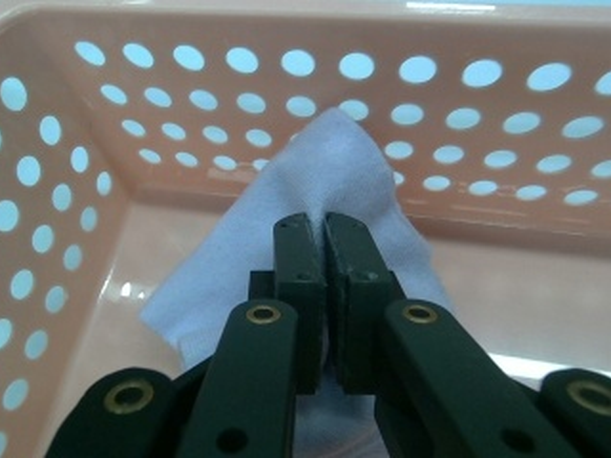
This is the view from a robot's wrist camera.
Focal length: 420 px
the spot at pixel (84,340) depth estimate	14.5 centimetres
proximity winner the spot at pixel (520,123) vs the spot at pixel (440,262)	The spot at pixel (520,123)
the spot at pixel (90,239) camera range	14.7 centimetres
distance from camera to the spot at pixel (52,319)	13.2 centimetres
